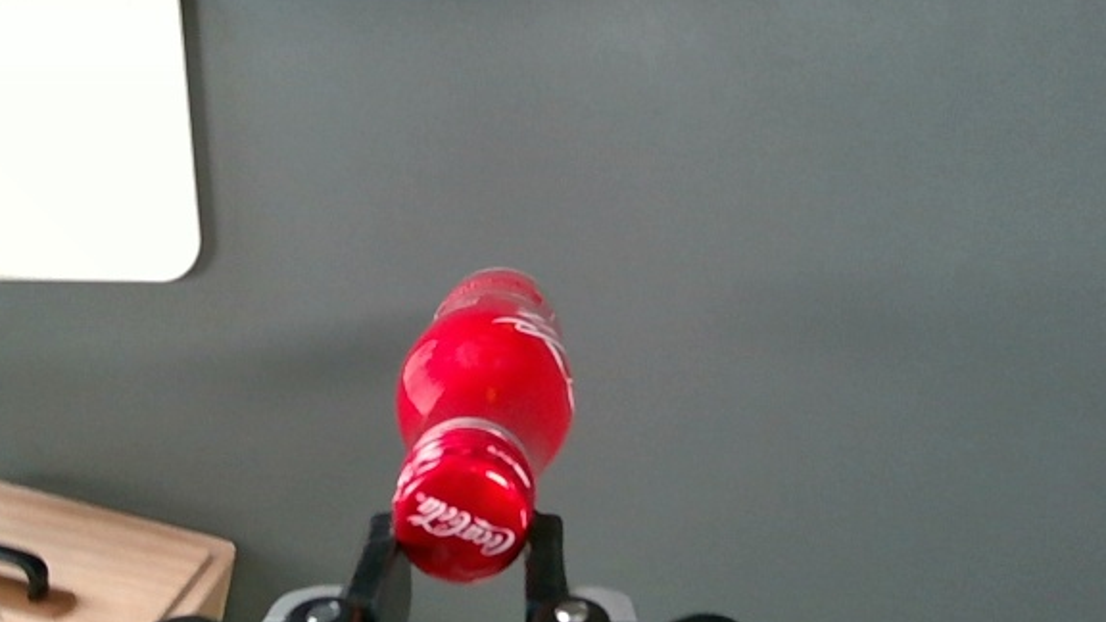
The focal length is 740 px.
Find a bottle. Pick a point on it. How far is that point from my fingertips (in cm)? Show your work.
Where the fingertips would meet: pixel (455, 556), depth ≈ 15.5 cm
Bottle: pixel (482, 398), depth ≈ 16.9 cm
Ahead = object depth - fingertip depth = 16.9 - 15.5 = 1.4 cm
Right of the fingertips ≈ 0.5 cm
Down from the fingertips ≈ -3.2 cm
Distance = √(ahead² + right² + down²) = √(1.4² + 0.5² + (-3.2)²) = 3.5 cm
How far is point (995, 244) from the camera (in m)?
0.573
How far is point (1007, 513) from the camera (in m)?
0.624
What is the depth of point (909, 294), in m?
0.583
